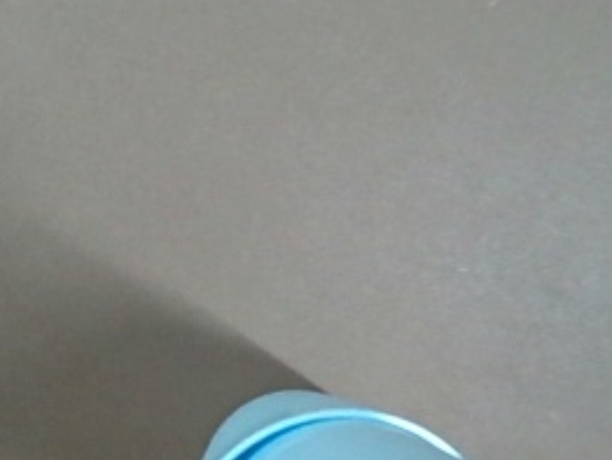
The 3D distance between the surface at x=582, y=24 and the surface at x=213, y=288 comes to 13.1 cm.
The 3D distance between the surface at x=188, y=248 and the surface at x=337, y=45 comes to 7.2 cm.
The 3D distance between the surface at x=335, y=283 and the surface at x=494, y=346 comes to 5.2 cm.
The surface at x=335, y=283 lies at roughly 26.9 cm from the camera.
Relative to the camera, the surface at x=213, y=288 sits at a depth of 26.5 cm.
